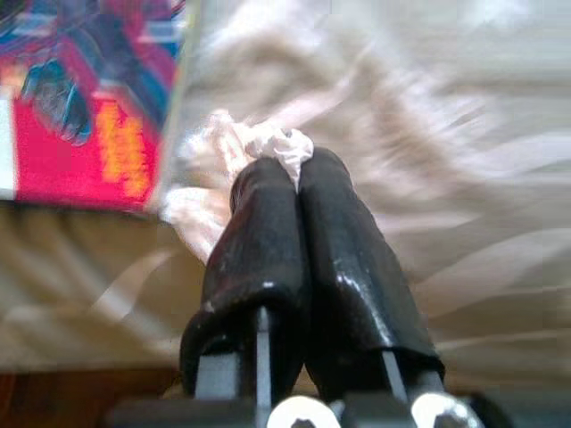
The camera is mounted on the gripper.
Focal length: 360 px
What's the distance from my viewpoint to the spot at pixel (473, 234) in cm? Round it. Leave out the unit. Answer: 14
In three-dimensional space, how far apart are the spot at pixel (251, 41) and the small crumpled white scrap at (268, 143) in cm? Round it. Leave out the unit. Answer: 6
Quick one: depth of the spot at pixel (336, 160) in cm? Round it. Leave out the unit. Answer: 11
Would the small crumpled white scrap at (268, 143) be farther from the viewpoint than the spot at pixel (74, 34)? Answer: Nope
